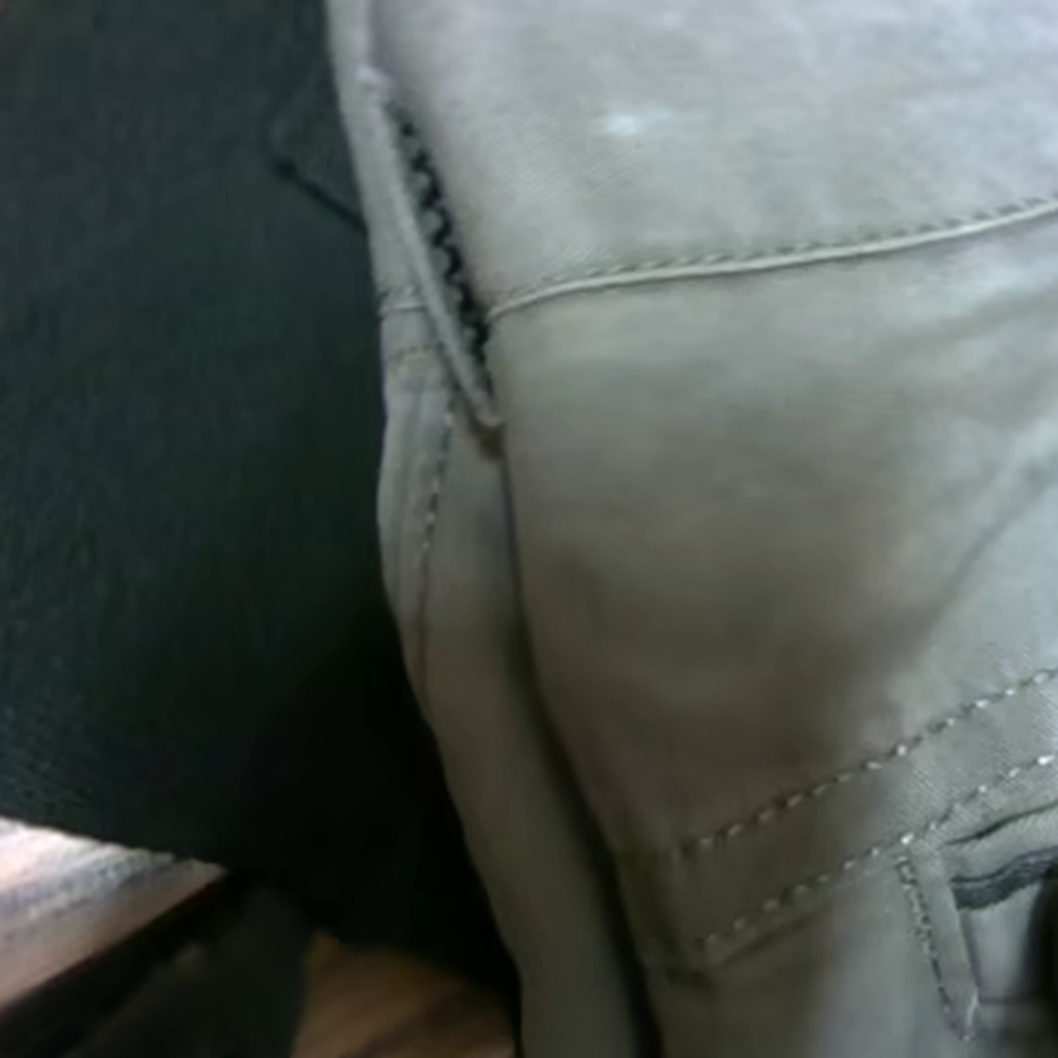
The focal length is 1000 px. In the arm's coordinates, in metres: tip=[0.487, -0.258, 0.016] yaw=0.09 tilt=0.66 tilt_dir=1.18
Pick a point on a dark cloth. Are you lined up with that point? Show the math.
Dark cloth: pixel (44, 618)
Spot straight below the gripper: (659, 909)
Gap right in the image ≈ -0.059 m
Gap up in the image ≈ 0.027 m
Image right, in the arm's axes = (cos(yaw), sin(yaw)) = (cos(0.09), sin(0.09)) = (0.996, 0.090)
Image up, in the arm's axes = (-sin(yaw), cos(yaw)) = (-0.090, 0.996)
Move = gap right × image right + gap up × image up = -0.059 × (0.996, 0.090) + 0.027 × (-0.090, 0.996) = (-0.061, 0.022) m
New position = tip + move = (0.487, -0.258) + (-0.061, 0.022) = (0.426, -0.236) m
Length of the move = √((-0.061)² + 0.022²) = 0.065 m
Lined up (within 0.02 m)? 0.065 ≥ 0.02, so no
